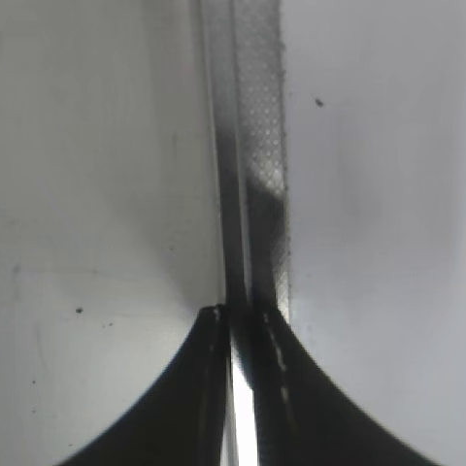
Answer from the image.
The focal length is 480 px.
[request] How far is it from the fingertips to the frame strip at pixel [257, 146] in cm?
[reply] 5.4 cm.
